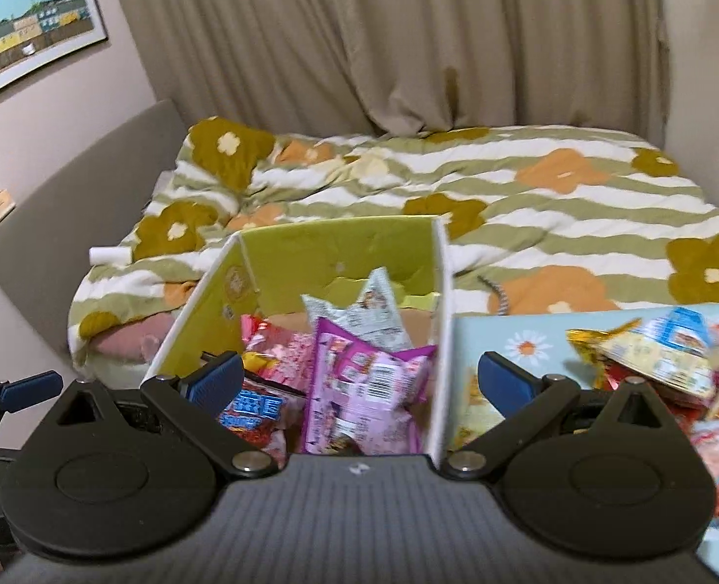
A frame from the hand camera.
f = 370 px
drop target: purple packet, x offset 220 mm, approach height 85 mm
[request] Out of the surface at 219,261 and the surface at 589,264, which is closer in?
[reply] The surface at 219,261, I think.
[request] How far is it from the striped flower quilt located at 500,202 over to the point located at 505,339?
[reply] About 55 cm.
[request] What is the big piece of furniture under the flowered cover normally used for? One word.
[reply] Sleeping
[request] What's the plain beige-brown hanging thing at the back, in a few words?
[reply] A long fabric curtain
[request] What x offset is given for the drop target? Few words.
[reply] 220 mm
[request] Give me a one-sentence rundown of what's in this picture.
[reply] A dark gripper with blue pads is in front of an open box of packaged snacks, with more packets on a light blue surface to the right and a bed with a flowered cover behind.
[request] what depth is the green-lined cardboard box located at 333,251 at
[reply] The camera is 42 cm from the green-lined cardboard box located at 333,251.
